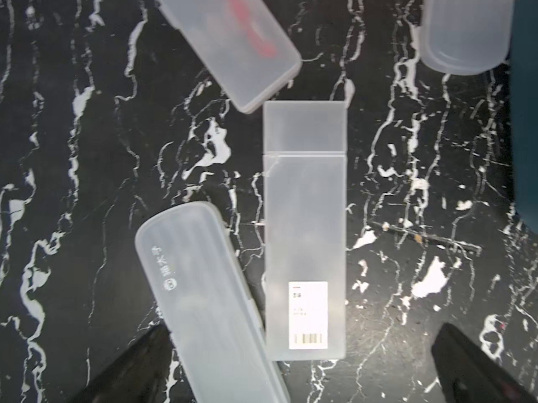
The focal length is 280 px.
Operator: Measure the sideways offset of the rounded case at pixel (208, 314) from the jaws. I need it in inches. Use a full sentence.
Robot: The left/right gap between the gripper fingers and the rounded case at pixel (208, 314) measures 3.4 in left.
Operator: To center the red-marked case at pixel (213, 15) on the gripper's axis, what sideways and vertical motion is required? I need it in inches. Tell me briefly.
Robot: Move 2.9 in left and 3.9 in up.
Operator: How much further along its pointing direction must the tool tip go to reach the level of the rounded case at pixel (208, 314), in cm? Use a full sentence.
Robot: The along-axis distance from the fingertips to the rounded case at pixel (208, 314) works out to 10.9 cm.
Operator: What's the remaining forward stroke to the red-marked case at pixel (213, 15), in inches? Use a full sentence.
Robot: To be level with the red-marked case at pixel (213, 15), the gripper must still advance 7.8 in.
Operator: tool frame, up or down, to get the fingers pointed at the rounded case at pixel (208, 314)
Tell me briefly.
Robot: It's down in the gripper's frame.
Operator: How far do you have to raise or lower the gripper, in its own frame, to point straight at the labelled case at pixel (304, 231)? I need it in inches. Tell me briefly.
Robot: You'd move 2.2 in down.
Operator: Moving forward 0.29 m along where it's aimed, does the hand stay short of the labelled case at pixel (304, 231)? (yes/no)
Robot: No.
